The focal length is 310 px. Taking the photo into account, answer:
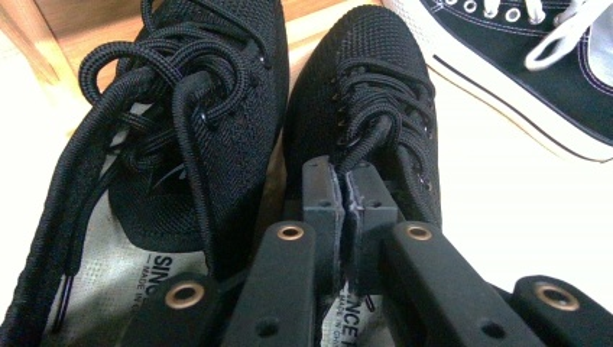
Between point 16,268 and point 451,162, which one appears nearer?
point 16,268

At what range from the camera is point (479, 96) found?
265 mm

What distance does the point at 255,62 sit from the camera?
0.146 meters

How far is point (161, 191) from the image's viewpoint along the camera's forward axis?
133mm

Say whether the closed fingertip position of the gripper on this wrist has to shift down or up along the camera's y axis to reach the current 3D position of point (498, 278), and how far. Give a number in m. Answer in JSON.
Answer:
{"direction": "down", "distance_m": 0.063}

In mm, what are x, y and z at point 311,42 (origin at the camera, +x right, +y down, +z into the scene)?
(5, -106, 254)

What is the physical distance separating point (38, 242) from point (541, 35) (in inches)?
12.39

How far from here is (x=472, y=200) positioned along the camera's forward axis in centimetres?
22.6

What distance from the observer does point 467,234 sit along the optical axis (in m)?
0.214

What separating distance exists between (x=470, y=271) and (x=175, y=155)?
108mm

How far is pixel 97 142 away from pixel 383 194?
88 millimetres

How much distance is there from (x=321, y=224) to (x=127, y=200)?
0.098 m

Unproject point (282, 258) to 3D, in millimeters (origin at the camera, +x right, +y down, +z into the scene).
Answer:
(-5, 18, 66)

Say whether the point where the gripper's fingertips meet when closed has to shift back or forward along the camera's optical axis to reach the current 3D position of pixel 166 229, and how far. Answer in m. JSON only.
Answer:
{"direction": "forward", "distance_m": 0.023}

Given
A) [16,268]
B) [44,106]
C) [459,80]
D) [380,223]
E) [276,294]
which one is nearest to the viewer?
[276,294]

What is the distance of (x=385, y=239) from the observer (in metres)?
0.077

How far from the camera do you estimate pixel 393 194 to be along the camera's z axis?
10.1 centimetres

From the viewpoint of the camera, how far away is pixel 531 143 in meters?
0.257

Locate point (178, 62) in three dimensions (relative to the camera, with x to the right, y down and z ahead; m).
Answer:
(-0.040, -0.035, 0.098)

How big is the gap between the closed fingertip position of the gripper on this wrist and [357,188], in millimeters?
23

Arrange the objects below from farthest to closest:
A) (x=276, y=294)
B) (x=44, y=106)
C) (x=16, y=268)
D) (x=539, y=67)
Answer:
(x=539, y=67)
(x=44, y=106)
(x=16, y=268)
(x=276, y=294)

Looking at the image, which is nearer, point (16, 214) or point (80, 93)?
point (16, 214)

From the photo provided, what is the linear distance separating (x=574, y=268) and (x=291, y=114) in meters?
0.224

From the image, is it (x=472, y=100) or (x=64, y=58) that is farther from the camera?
(x=472, y=100)

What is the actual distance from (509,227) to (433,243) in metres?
0.193

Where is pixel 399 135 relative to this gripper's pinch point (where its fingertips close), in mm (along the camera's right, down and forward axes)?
(26, -21, 8)

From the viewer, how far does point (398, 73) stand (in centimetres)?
16.3
